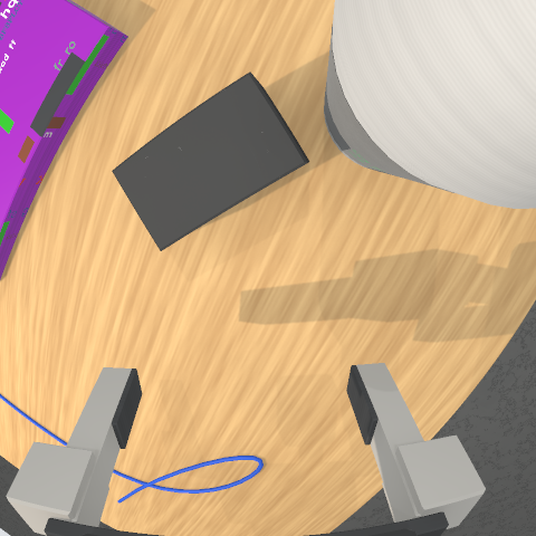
Query: How far are the fingers' ends from the block at (209, 161)? Measure in centimetres.
Result: 9.6
Query: How far are the fingers' ends from the bottle at (469, 95)? Measure in centimetres.
Result: 14.7
Query: How far are the fingers' ends from the spot at (352, 459)? Measure in centimetres.
Result: 12.4
Query: How far are the fingers' ends from the spot at (363, 467)? Measure in centimetres.
Result: 13.5
